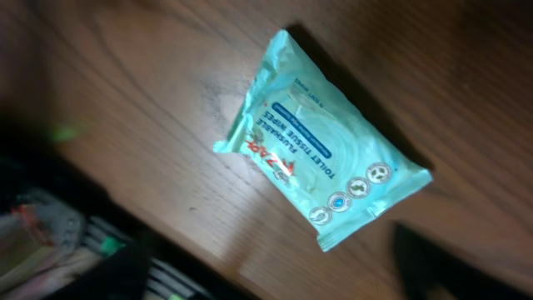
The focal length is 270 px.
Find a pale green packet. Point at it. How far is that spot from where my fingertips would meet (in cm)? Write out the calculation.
Where the fingertips would meet: pixel (263, 248), depth: about 9.5 cm
Pale green packet: pixel (339, 171), depth: about 16.6 cm
Forward = object depth - fingertip depth = 16.6 - 9.5 = 7.1 cm
Right of the fingertips: about 4.6 cm
Down from the fingertips: about -2.1 cm
Distance = sqrt(forward^2 + right^2 + down^2) = sqrt(7.1^2 + 4.6^2 + (-2.1)^2) = 8.7 cm
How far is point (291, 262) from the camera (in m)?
0.24
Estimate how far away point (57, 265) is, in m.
0.28
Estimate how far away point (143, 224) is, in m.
0.28
